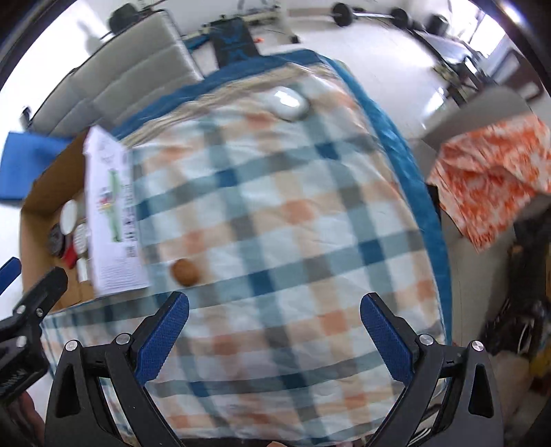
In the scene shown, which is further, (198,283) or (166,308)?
(198,283)

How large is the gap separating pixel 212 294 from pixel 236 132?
233 mm

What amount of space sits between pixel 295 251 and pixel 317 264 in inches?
1.24

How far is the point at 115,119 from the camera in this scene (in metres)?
0.56

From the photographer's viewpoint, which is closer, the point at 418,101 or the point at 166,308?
the point at 166,308

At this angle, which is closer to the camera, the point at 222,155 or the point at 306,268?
the point at 306,268

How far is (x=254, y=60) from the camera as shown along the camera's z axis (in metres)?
0.28

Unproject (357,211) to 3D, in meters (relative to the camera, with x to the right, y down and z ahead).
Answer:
(0.108, -0.028, 0.258)

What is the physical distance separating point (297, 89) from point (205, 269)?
293mm

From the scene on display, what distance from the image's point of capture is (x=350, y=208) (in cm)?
26.0

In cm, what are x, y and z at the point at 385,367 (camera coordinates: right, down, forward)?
(15.9, 19.2, 22.8)

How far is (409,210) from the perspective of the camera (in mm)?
246

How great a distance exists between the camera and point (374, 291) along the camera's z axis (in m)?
0.24

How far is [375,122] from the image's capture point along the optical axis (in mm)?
251

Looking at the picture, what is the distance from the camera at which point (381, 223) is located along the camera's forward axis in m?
0.25

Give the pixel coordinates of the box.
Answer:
(38, 193)

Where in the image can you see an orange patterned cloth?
(492, 172)

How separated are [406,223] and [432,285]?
3.96 inches

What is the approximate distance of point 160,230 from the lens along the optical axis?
0.927 ft
